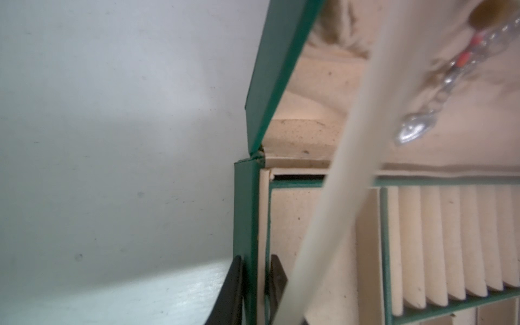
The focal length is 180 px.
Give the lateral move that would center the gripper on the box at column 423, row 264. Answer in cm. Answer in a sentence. The TCP must translate sideways to align with the box at column 423, row 264, by 11.7 cm right.
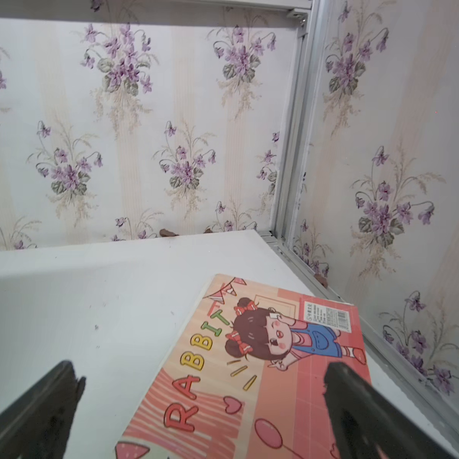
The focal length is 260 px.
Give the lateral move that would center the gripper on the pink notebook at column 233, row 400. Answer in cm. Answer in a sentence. The TCP must translate sideways to align with the pink notebook at column 233, row 400, by 3.2 cm right.
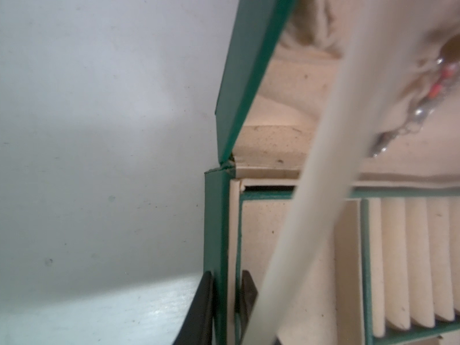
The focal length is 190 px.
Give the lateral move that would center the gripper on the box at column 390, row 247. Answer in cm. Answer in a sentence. The TCP must translate sideways to align with the box at column 390, row 247, by 10.3 cm right.
